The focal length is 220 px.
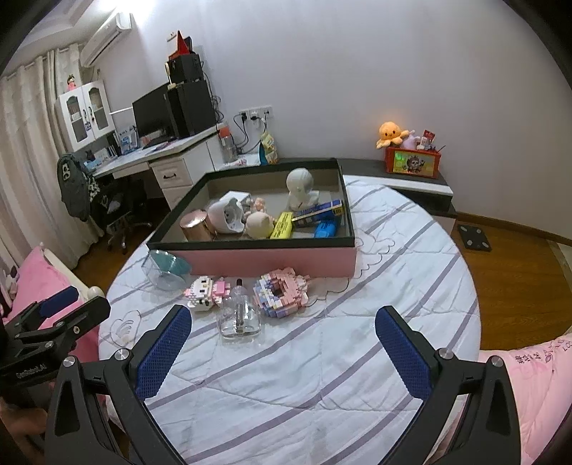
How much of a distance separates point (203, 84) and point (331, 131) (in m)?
0.924

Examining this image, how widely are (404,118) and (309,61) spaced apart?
67.8cm

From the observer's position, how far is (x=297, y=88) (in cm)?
112.9

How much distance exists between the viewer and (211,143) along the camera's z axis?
131.2 cm

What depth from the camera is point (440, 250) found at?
251 mm

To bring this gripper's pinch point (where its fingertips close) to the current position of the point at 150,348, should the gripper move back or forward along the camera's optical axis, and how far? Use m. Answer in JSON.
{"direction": "back", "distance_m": 0.061}

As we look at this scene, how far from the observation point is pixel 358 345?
18.6 cm

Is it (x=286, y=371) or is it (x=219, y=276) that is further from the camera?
(x=219, y=276)

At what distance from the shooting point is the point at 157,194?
7.009 ft

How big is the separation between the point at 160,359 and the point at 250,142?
63.35 inches

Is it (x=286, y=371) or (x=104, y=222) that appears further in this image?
(x=104, y=222)

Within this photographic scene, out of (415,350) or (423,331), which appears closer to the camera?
(415,350)

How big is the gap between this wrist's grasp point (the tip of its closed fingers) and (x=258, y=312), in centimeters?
11.1

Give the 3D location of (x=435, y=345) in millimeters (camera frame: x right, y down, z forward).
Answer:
(151, 99, 162)

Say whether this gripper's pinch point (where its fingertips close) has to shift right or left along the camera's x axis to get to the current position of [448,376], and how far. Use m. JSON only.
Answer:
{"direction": "right", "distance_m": 0.055}

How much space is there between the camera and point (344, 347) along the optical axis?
18.8cm

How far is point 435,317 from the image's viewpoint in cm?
18.5

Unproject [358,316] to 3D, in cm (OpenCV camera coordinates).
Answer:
(7.9, 7.3, 21.1)

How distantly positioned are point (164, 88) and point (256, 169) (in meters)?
1.476

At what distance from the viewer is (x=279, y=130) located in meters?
1.356

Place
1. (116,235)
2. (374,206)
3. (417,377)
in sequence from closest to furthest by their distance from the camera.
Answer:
(417,377) < (374,206) < (116,235)

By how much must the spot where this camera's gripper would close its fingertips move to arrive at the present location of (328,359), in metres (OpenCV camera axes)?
(0.042, 0.069, 0.053)

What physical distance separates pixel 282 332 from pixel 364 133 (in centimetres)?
137.2

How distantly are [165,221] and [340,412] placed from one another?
1.128ft

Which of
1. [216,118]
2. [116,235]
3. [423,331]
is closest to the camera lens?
[423,331]

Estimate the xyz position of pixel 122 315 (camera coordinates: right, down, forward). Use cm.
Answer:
(-23.0, 10.1, 24.5)

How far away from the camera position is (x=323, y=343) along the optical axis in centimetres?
19.5
